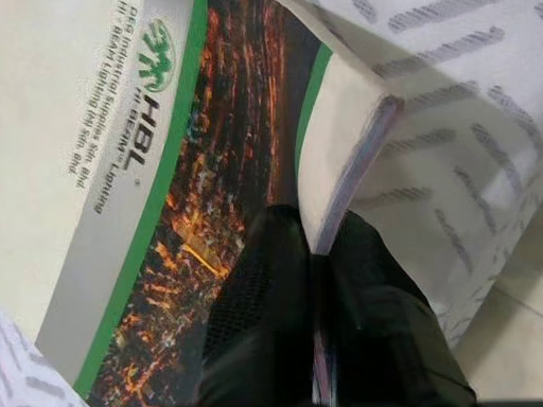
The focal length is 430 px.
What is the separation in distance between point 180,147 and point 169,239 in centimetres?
3.0

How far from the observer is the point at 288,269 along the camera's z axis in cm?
7.0

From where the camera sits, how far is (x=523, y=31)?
4.16 inches

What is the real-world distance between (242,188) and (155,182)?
0.036 metres

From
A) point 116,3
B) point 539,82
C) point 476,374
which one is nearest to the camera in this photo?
point 539,82

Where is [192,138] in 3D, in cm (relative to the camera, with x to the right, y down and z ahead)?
(-2.4, -2.0, 13.3)

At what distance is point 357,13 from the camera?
11.5cm

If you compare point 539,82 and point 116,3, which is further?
point 116,3

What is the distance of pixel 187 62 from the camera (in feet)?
0.430

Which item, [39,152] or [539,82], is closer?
[539,82]

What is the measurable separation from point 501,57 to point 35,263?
0.186m

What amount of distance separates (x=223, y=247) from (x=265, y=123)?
39mm

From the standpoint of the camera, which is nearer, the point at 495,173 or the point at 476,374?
the point at 495,173

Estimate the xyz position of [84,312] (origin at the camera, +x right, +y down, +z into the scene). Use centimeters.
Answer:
(-7.3, 4.2, 17.0)

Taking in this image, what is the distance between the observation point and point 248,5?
0.400ft

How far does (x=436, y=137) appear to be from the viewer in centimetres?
11.4

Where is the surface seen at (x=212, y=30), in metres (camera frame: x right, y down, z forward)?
(-0.018, -0.052, 0.126)

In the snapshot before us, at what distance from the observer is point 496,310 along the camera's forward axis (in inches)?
21.18

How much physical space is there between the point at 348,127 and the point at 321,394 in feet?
0.162

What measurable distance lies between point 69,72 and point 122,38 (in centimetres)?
3.2

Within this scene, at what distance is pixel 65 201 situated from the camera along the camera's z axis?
168 mm

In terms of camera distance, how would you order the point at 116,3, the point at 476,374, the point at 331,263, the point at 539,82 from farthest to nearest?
the point at 476,374, the point at 116,3, the point at 539,82, the point at 331,263

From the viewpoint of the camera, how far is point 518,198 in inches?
4.80
